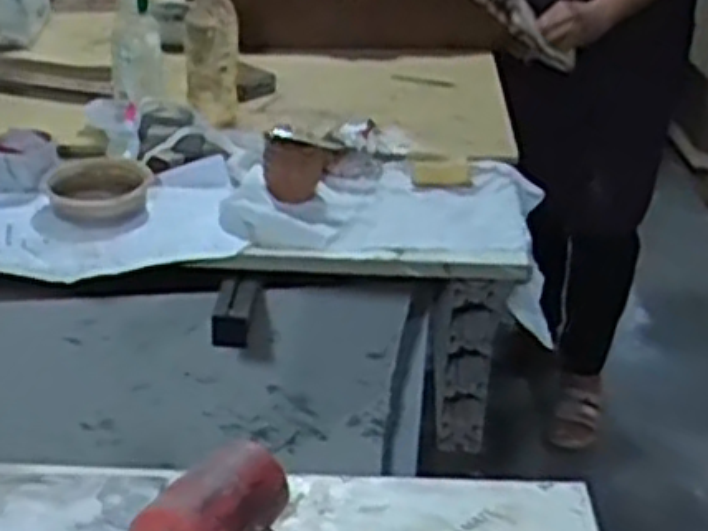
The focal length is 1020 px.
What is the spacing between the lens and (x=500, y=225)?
3.651 feet

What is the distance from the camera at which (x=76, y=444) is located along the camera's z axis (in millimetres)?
1363

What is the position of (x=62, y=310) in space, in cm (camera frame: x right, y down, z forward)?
(-36.2, 5.6, 124.6)

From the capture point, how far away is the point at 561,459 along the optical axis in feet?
6.63

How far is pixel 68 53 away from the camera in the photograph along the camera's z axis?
1.69 meters

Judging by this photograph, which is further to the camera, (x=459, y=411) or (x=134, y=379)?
(x=134, y=379)

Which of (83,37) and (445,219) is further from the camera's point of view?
(83,37)

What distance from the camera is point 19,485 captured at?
2.371 feet

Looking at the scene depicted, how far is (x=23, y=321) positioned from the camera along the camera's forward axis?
1.25m

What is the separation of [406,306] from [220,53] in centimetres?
39.7

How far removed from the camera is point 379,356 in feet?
4.52

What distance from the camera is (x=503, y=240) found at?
1091 millimetres

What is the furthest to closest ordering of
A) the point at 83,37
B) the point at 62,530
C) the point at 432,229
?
1. the point at 83,37
2. the point at 432,229
3. the point at 62,530

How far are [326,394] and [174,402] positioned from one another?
21.0cm

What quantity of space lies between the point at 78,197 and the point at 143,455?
42.1cm

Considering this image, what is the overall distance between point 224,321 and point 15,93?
1.690 ft

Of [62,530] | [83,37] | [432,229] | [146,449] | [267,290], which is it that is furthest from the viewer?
[83,37]

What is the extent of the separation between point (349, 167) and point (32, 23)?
681 mm

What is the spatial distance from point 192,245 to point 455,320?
0.29 m

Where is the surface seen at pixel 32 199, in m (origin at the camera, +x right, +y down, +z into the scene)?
(-0.363, -0.075, 1.130)

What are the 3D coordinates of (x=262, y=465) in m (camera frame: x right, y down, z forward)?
(-0.061, 0.134, 0.680)

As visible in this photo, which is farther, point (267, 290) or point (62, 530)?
point (267, 290)

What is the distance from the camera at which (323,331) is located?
4.308 feet
